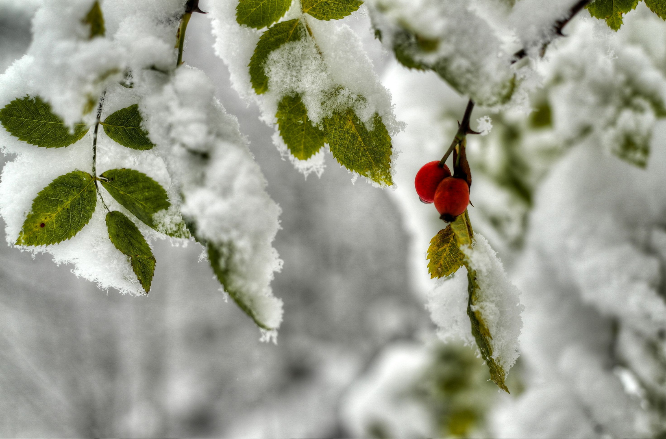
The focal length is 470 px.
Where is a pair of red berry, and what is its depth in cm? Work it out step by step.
Position in the image: (442, 190)
Opposite edges: (421, 168), (463, 211)
Span in the image = sqrt((463 - 421)**2 + (211 - 168)**2) = 60 px
Physical span ~ 1.9 cm
Depth = focal length * physical span / span in the image = 470 * 1.9 / 60 = 14.9 cm
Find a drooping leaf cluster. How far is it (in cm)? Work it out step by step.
Position in the image: (449, 265)
Opposite edges: (446, 227), (507, 392)
Span in the image = sqrt((507 - 446)**2 + (392 - 227)**2) = 176 px
Physical span ~ 5.6 cm
Depth = focal length * physical span / span in the image = 470 * 5.6 / 176 = 15.0 cm
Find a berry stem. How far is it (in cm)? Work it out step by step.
Position in the image: (460, 132)
Opposite edges: (443, 166), (473, 101)
Span in the image = sqrt((473 - 443)**2 + (166 - 101)**2) = 72 px
Physical span ~ 2.0 cm
Depth = focal length * physical span / span in the image = 470 * 2.0 / 72 = 13.1 cm
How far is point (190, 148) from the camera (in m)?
0.11
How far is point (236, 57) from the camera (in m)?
0.15
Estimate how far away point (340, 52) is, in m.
0.15
